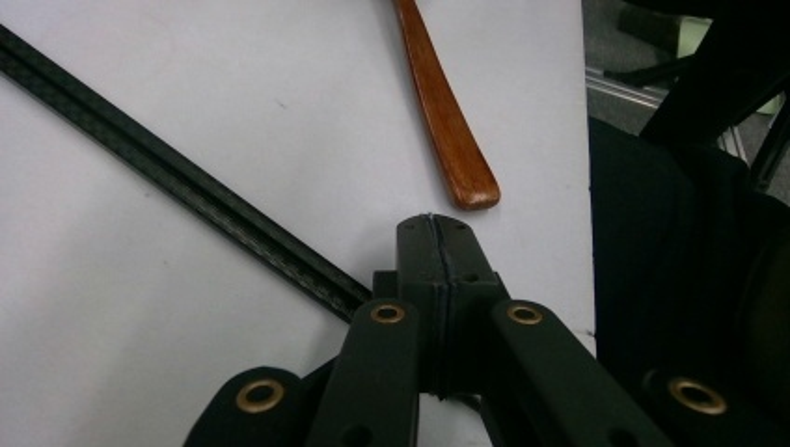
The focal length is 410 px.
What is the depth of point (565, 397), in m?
0.052
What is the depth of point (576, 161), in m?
0.143
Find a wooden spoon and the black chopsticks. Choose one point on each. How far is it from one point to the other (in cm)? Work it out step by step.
Wooden spoon: at (444, 120), depth ≈ 13.2 cm
Black chopsticks: at (168, 172), depth ≈ 11.5 cm
Offset in the image plane ≈ 8.3 cm
Depth offset = 13.2 - 11.5 = 1.7 cm
Total distance = √(offset in the image plane² + depth offset²) = √(8.3² + 1.7²) = 8.5 cm
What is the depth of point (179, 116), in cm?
12.6
